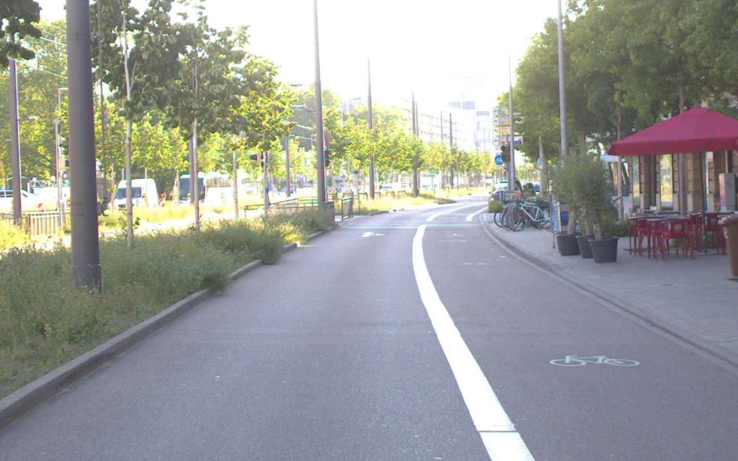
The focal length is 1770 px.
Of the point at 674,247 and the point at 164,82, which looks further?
the point at 674,247

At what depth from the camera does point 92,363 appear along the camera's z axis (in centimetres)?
1501

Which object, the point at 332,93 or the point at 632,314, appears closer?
the point at 632,314

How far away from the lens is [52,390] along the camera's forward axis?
12795mm

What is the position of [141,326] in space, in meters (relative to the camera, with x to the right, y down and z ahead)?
(-2.46, 1.03, 19.17)

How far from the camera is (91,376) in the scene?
46.0ft

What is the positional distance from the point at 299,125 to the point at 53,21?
135ft

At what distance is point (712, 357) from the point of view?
1694 centimetres

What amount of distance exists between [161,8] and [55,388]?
14672mm

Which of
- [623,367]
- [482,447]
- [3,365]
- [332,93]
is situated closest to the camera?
[482,447]

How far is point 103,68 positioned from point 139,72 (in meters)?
5.09

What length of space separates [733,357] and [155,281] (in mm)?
9880

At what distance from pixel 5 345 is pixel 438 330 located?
5.54m

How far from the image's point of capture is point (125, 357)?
16.0m

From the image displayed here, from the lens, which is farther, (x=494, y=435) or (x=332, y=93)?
(x=332, y=93)

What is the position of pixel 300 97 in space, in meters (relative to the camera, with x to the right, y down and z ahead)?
(-2.18, -4.22, 56.42)

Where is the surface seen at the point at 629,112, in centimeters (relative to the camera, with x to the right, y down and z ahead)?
(663, -299, 4486)

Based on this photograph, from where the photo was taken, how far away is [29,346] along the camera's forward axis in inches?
607

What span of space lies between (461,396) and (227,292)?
12039mm

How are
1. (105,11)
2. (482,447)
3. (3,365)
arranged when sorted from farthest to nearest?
(105,11), (3,365), (482,447)

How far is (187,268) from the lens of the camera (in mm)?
23002

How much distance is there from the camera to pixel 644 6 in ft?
121

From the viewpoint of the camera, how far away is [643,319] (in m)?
21.6
